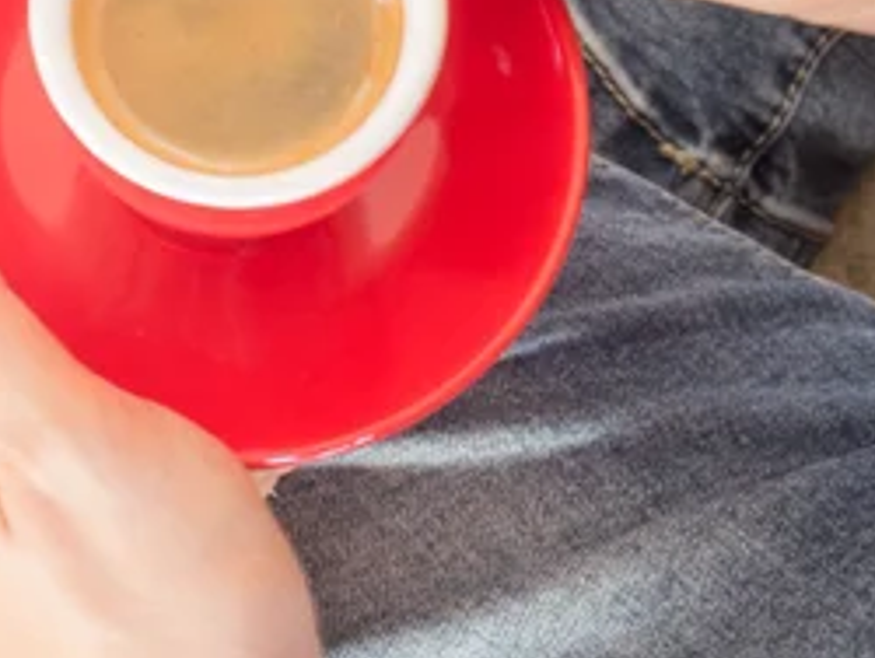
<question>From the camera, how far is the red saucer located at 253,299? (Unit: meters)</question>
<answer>The camera is 0.509 m from the red saucer located at 253,299.</answer>
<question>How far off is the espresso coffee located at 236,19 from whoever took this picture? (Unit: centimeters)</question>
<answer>It's roughly 51.1 cm from the lens.</answer>
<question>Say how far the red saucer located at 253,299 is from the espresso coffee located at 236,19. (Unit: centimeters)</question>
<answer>That's roughly 5.1 cm.</answer>
